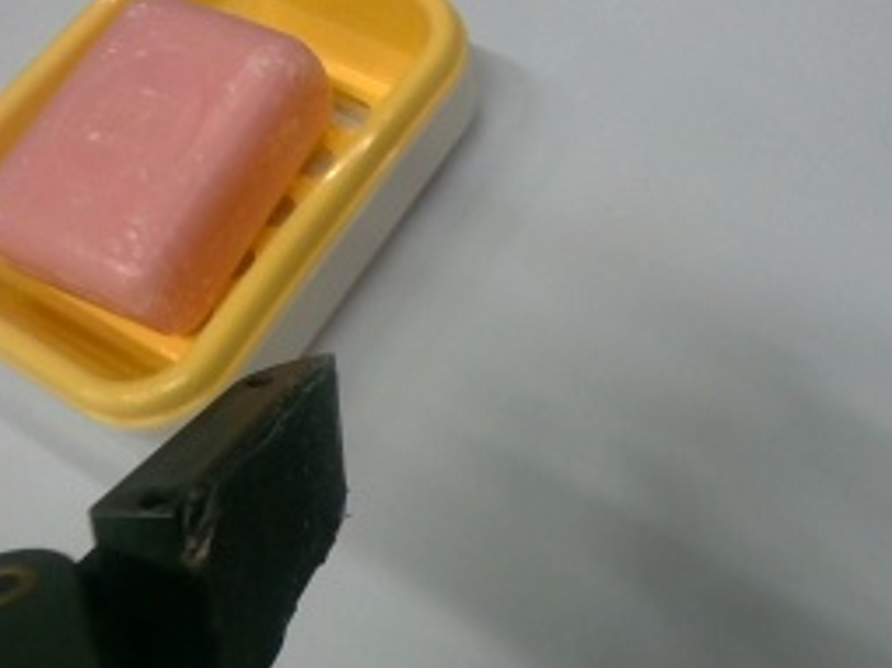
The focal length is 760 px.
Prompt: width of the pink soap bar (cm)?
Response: 5.6 cm.

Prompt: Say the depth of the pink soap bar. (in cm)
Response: 16.3 cm.

